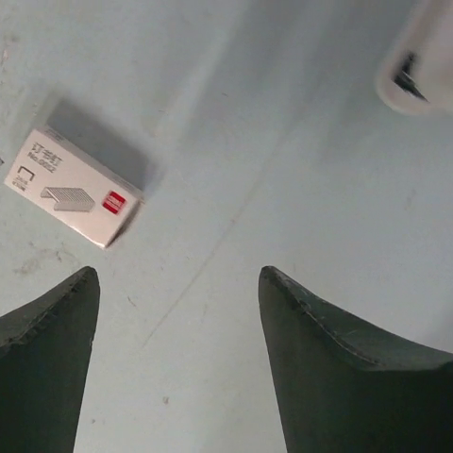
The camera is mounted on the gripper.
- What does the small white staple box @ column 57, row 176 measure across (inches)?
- 1.2 inches
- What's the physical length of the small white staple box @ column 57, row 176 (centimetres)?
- 5.6 centimetres
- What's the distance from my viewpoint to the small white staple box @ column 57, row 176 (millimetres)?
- 178 millimetres
